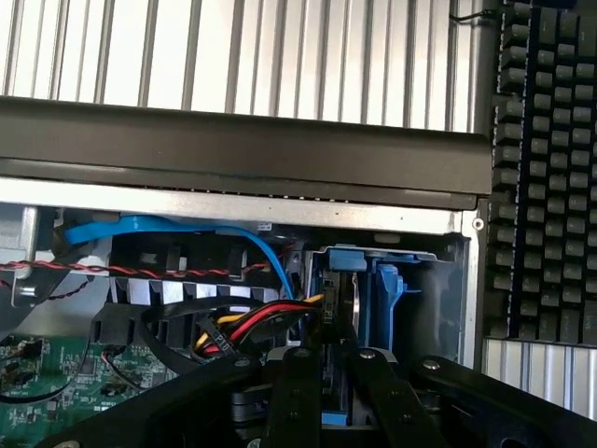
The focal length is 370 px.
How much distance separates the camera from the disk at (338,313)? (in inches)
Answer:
6.8 inches
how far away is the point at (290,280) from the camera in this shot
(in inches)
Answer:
8.8 inches
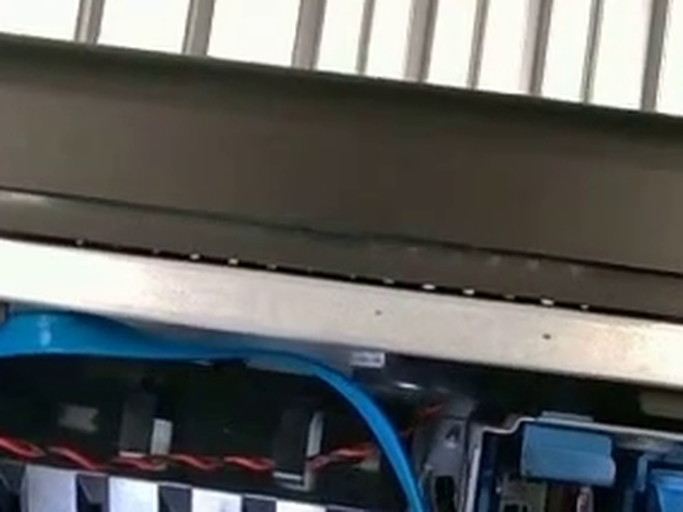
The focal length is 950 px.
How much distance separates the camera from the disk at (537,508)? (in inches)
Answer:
6.6 inches
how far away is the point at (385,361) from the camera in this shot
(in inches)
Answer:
7.2 inches
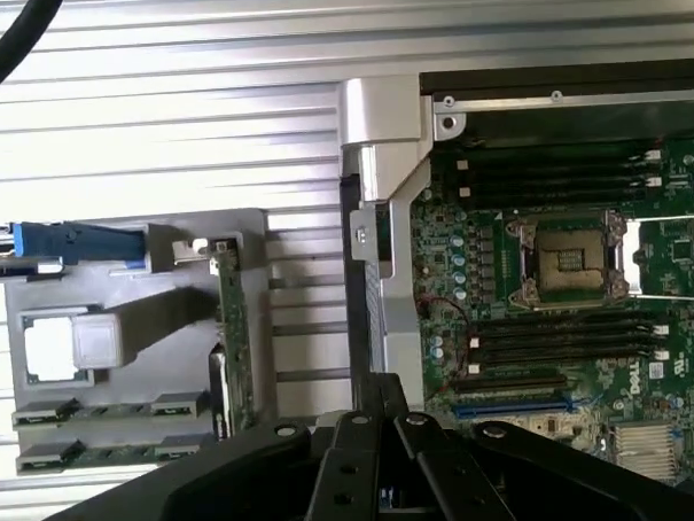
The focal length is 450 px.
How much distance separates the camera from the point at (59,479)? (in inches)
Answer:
15.0 inches
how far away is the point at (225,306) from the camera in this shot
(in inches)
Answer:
11.8 inches
